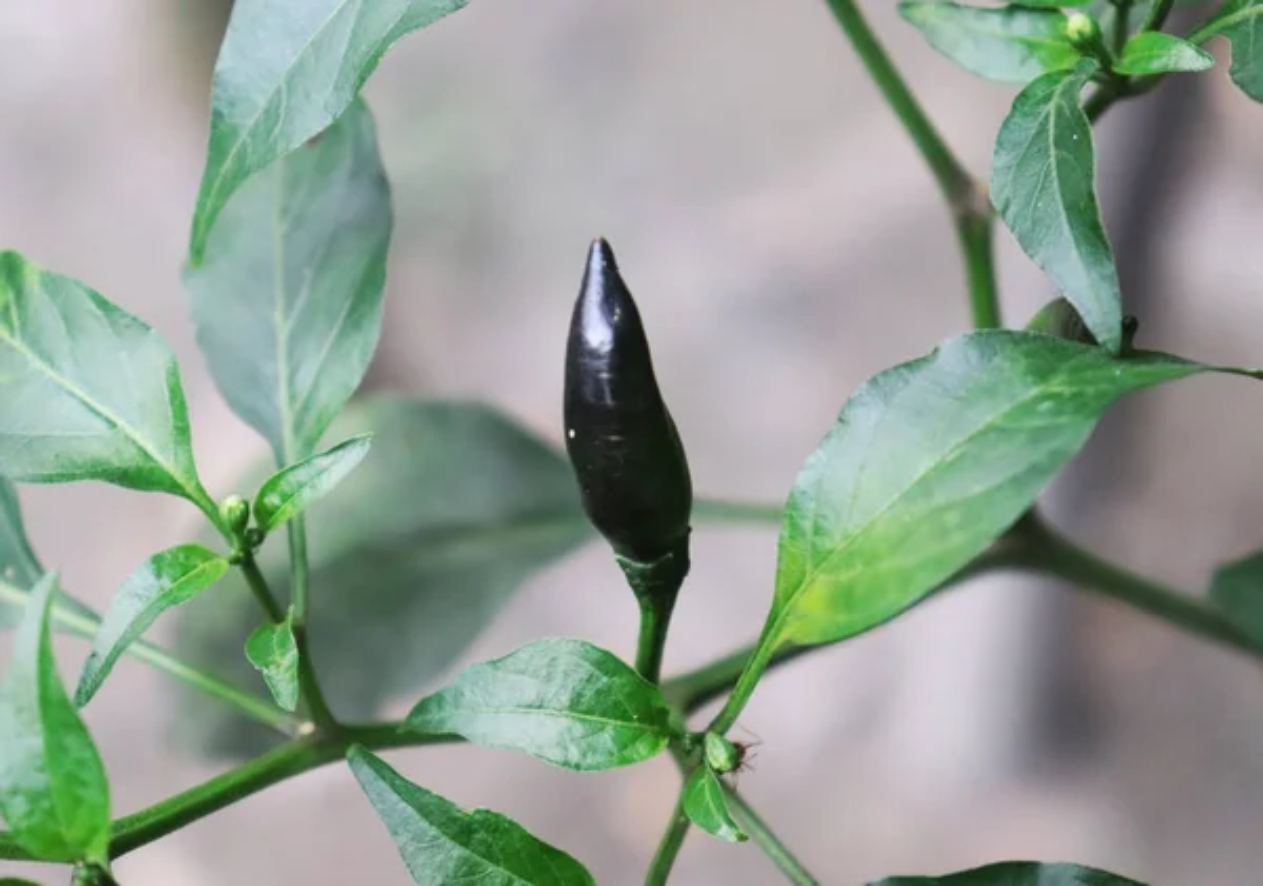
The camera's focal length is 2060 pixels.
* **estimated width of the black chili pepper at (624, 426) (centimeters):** 1.0
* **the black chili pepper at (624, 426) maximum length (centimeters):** 3.1
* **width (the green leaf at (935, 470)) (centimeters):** 1.9
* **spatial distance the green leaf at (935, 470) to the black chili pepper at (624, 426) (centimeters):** 3.0
